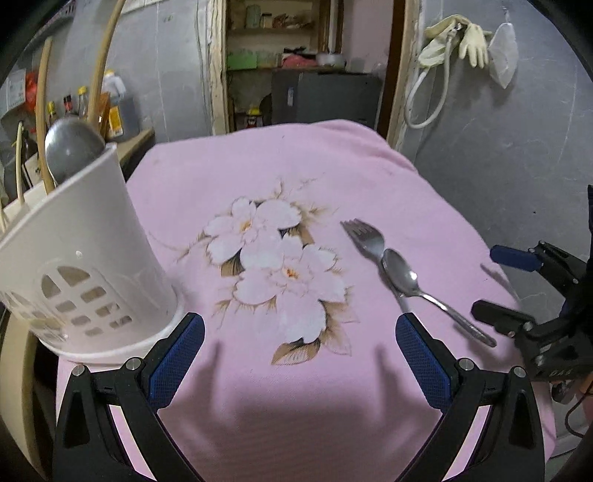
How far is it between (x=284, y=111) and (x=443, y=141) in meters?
0.857

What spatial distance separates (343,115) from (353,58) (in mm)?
660

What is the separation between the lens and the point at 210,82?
0.525 meters

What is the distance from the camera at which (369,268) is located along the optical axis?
19.3 centimetres

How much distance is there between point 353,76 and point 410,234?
3.688 feet

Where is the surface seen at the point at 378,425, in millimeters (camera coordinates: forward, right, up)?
(103, 49, -108)

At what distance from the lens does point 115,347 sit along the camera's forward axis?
0.340 feet

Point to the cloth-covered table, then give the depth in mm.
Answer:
(371, 148), 354 mm

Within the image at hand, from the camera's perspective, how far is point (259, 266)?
185 mm

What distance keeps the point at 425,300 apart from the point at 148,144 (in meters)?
0.816

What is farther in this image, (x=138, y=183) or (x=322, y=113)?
(x=322, y=113)

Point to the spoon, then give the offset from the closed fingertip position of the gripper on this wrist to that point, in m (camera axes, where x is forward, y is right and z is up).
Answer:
(402, 278), offset (0.050, 0.090, 0.010)

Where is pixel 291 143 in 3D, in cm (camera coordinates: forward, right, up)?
(36.5, -1.1, 18.5)

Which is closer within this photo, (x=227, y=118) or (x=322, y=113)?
(x=227, y=118)

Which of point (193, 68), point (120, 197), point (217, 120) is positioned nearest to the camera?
point (120, 197)

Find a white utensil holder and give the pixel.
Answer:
[74,267]

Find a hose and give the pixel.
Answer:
[446,56]

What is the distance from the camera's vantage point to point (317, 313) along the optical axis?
15.8 centimetres

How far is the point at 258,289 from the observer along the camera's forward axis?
0.170 metres

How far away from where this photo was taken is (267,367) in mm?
130

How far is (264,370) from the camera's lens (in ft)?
0.423
